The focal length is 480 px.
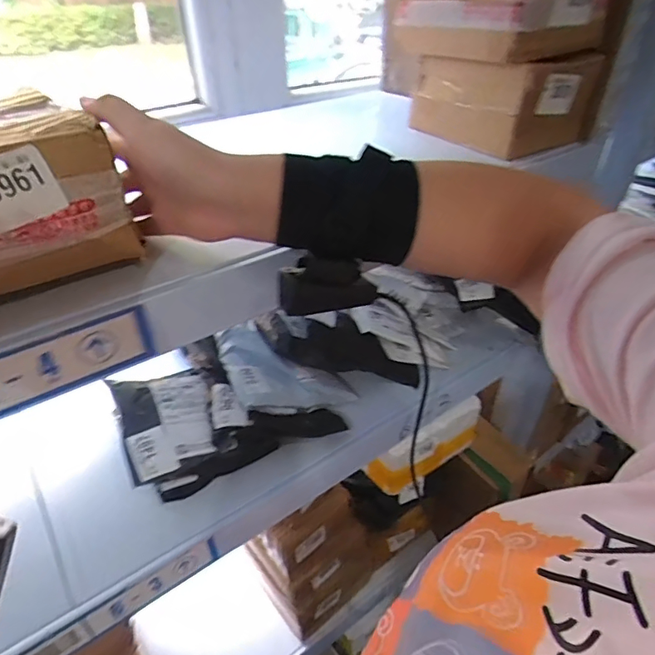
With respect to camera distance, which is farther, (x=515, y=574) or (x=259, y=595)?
(x=259, y=595)

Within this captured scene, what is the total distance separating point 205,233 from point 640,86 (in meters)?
0.59

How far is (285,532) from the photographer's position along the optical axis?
2.378ft

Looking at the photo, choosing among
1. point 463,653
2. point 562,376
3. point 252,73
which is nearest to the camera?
point 463,653

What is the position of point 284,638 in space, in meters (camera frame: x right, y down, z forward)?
(-0.078, 0.568, 0.884)

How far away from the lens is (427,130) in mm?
658

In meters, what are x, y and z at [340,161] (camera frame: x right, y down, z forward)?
(0.009, -0.116, 0.339)

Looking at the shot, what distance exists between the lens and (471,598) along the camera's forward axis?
25.9 cm

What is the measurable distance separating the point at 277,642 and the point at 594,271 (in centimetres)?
87.9

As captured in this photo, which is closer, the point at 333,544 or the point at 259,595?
the point at 333,544

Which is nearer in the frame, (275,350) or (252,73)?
(275,350)

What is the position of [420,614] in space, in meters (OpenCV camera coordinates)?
(0.053, 0.164, 0.277)

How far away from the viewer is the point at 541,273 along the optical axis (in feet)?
1.14

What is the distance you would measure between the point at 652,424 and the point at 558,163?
0.42 metres

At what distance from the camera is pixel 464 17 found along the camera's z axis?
0.54 m

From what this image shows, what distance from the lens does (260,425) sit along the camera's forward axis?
59.0 centimetres

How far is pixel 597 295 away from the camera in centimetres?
29.6

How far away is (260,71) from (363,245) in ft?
2.12

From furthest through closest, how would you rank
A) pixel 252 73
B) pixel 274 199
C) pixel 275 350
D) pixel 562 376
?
pixel 252 73
pixel 275 350
pixel 562 376
pixel 274 199

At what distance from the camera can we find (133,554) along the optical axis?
50.3 cm

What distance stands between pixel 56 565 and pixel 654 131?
89.5 cm

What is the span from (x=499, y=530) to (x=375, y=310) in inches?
18.46

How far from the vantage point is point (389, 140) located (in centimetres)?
72.6
